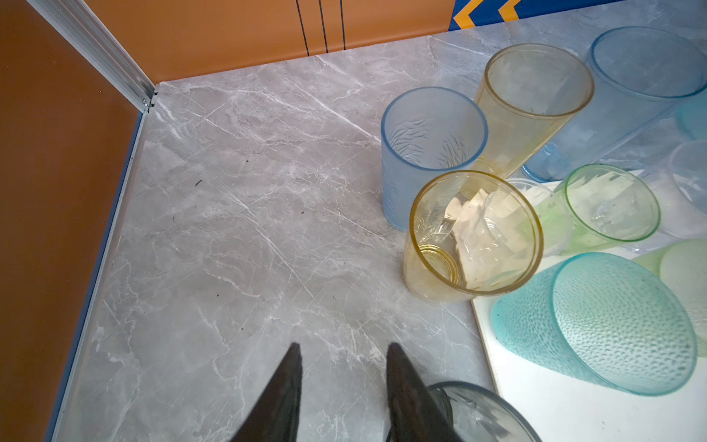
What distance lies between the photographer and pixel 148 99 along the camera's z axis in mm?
495

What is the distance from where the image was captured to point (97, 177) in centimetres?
39.8

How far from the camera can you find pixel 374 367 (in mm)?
260

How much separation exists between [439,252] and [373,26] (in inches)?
16.22

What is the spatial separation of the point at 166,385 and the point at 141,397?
0.03m

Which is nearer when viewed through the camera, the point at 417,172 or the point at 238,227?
the point at 417,172

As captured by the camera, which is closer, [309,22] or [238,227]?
[238,227]

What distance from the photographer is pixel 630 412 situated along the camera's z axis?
0.23 m

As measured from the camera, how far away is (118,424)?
0.860ft

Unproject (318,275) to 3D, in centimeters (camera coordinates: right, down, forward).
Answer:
(-3.2, 6.7, 30.2)

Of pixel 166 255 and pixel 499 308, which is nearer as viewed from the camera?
pixel 499 308

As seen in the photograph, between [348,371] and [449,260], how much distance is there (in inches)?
6.31

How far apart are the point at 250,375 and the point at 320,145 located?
0.962ft

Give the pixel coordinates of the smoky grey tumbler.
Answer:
(486, 413)

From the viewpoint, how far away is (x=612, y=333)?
0.19 meters

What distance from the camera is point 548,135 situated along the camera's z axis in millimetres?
214

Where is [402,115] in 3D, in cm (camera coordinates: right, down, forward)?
(5.3, -8.7, 23.0)

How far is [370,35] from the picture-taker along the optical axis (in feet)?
1.56
